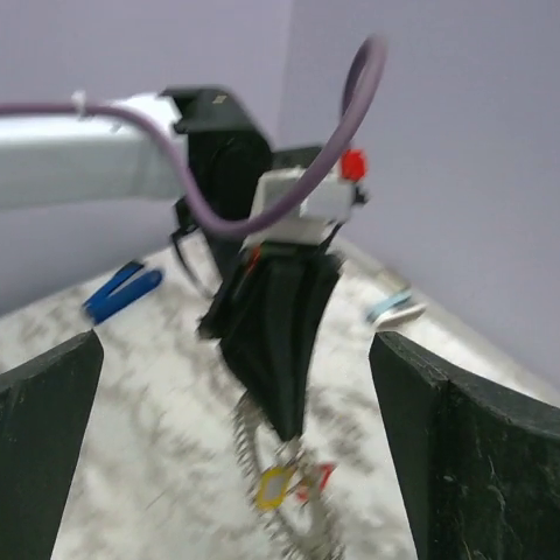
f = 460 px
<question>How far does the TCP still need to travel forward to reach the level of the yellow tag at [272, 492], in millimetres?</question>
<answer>9 millimetres</answer>
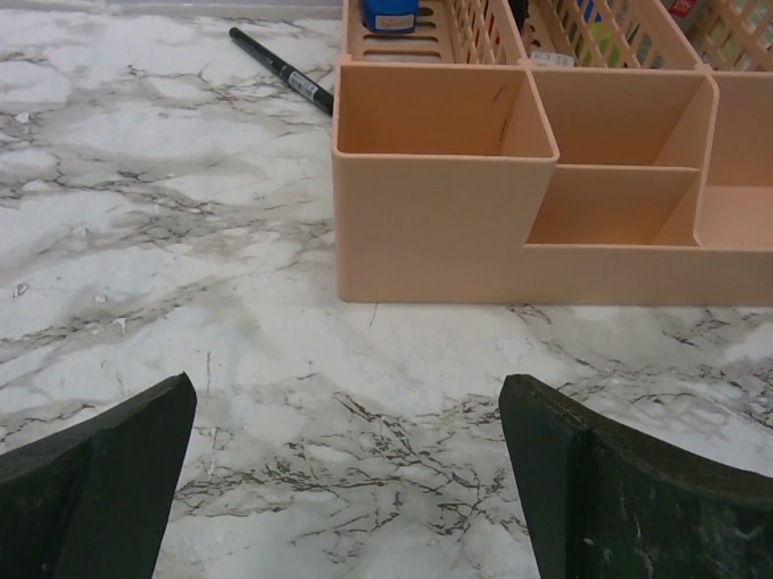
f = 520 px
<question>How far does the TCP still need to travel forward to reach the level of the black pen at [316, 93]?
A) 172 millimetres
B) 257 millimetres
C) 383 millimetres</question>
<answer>B)</answer>
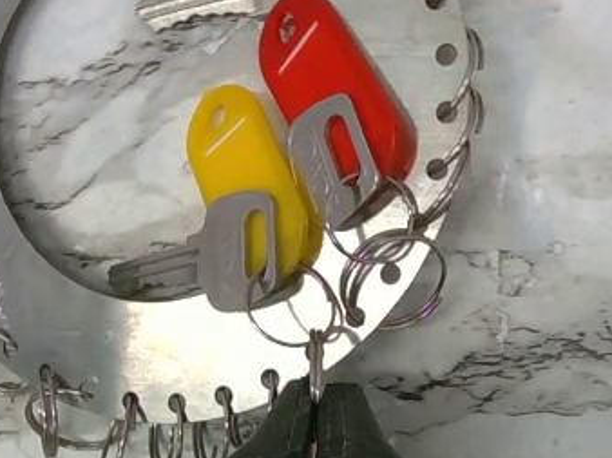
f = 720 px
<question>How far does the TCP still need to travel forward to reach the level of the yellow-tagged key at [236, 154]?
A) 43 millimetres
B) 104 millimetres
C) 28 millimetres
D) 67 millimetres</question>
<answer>A)</answer>
